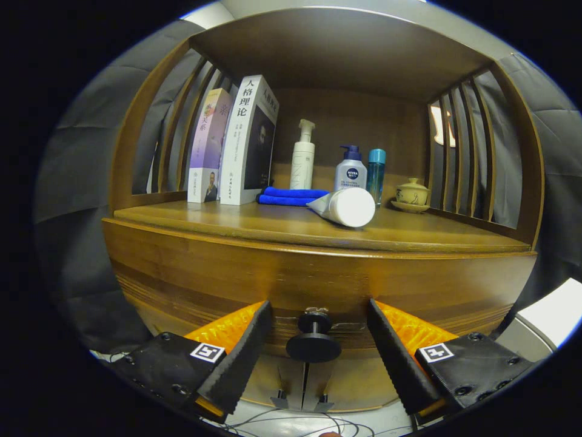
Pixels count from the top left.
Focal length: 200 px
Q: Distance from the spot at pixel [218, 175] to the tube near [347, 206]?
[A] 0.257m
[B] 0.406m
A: [A]
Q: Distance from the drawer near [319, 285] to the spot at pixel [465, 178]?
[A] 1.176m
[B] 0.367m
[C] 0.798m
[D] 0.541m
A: [B]
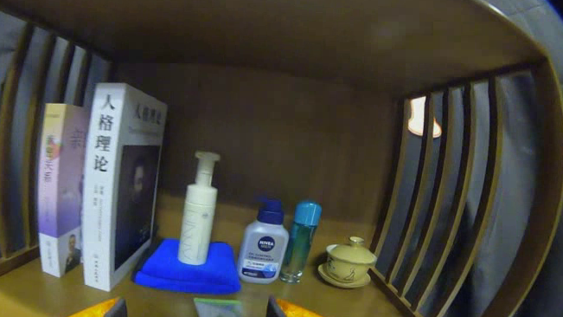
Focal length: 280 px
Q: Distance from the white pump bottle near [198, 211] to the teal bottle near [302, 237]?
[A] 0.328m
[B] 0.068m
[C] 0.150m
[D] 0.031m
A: [C]
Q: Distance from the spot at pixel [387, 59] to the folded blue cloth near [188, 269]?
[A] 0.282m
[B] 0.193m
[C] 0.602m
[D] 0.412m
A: [D]
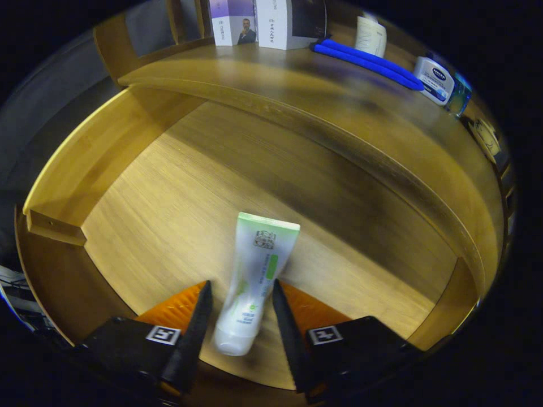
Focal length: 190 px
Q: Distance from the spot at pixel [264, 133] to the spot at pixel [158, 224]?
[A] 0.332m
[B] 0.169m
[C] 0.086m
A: [B]
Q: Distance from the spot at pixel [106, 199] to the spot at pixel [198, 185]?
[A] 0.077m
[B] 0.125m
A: [B]
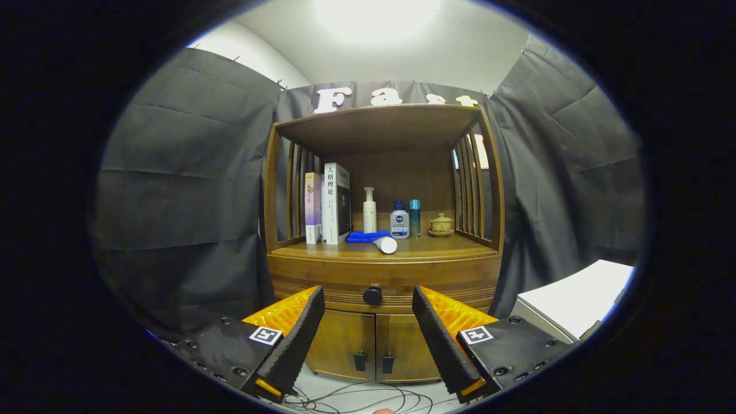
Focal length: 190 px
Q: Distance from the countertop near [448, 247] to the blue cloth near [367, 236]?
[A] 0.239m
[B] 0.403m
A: [A]
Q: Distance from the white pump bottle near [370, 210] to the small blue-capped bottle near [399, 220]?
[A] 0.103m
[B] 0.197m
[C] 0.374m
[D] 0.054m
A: [A]
